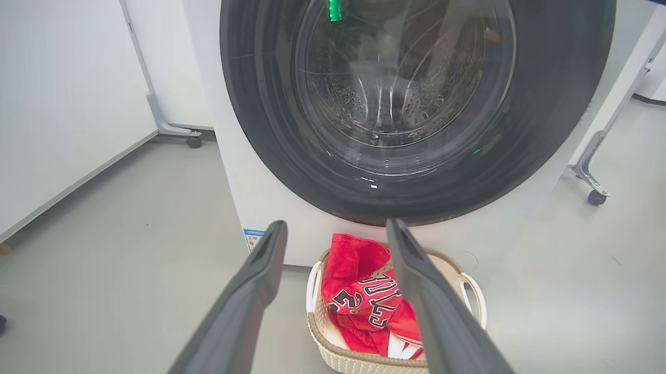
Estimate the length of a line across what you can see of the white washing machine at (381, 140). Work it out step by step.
Actual size ≈ 56.1 cm
Edges: (217, 140), (580, 140)
Size in the image = 580 - 217 = 363 px
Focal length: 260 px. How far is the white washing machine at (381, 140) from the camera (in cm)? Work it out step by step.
Depth = focal length · actual size / size in the image = 260 · 56.1 / 363 = 40.2 cm
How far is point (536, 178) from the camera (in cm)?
40.5
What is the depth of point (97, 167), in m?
0.81
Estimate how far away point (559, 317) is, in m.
0.55
